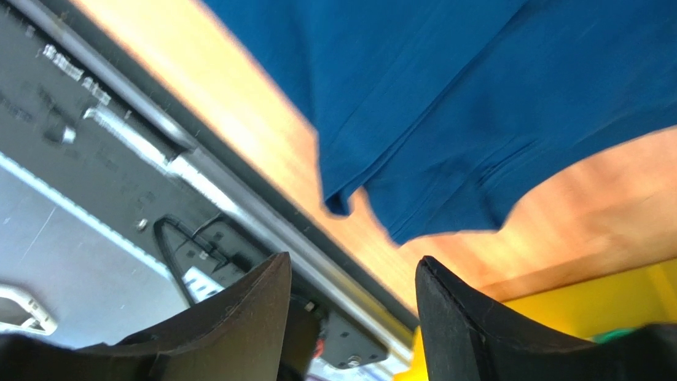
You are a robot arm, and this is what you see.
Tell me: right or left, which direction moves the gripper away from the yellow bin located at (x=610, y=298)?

left

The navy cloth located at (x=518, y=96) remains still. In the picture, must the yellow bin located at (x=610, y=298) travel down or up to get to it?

up

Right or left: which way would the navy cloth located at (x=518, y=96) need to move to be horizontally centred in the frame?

left

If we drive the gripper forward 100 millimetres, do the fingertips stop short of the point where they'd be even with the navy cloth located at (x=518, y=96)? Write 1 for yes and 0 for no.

0

